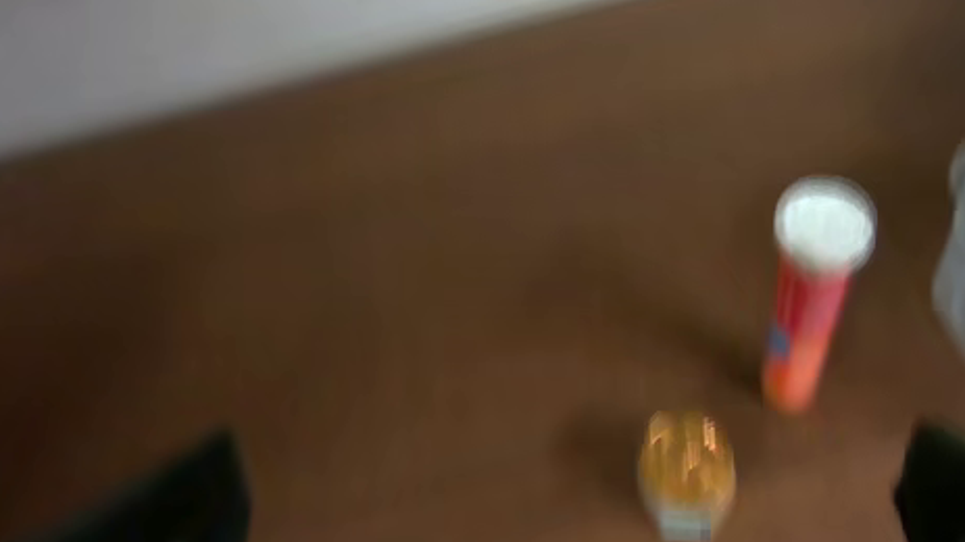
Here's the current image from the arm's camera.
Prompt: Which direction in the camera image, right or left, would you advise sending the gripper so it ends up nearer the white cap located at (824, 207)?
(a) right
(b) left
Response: a

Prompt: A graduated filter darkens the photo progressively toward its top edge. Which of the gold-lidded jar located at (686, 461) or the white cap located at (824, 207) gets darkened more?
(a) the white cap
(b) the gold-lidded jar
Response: a

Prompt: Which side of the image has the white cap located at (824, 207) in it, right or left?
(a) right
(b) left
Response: a

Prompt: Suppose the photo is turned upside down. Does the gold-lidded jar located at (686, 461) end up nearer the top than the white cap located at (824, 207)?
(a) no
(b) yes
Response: b

